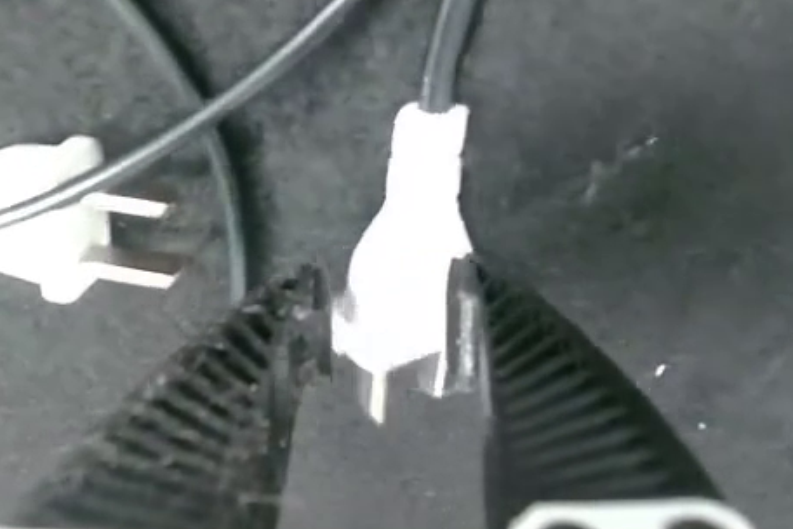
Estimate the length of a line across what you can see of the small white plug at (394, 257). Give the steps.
True span ≈ 1.5 cm
Edges: (356, 248), (449, 270)
Span in pixels = sqrt((449 - 356)^2 + (270 - 248)^2) = 96 px
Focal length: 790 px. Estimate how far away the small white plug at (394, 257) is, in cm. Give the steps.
Distance from the camera = focal length * true span / span in pixels = 790 * 1.5 / 96 = 12.3 cm
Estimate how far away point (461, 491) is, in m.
0.156
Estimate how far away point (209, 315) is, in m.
0.136
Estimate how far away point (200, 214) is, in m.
0.124
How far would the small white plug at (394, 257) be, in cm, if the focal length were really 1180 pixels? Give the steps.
Distance from the camera = focal length * true span / span in pixels = 1180 * 1.5 / 96 = 18.4 cm
